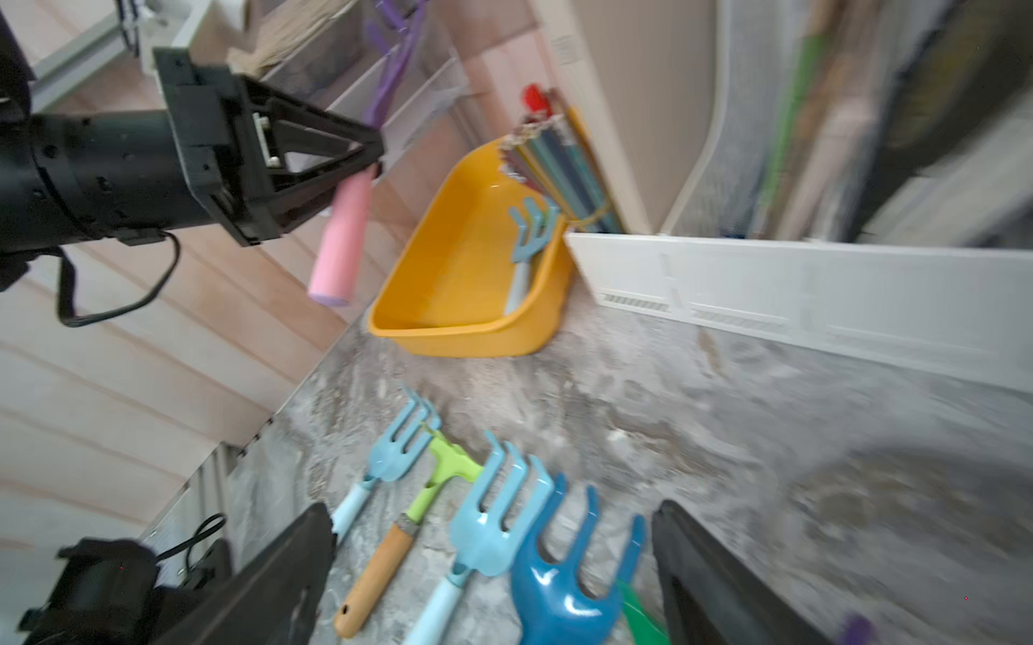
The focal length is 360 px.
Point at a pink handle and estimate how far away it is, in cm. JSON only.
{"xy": [335, 272], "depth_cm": 22.2}
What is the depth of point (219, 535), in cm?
47.2
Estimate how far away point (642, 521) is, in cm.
23.9
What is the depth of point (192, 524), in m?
0.503
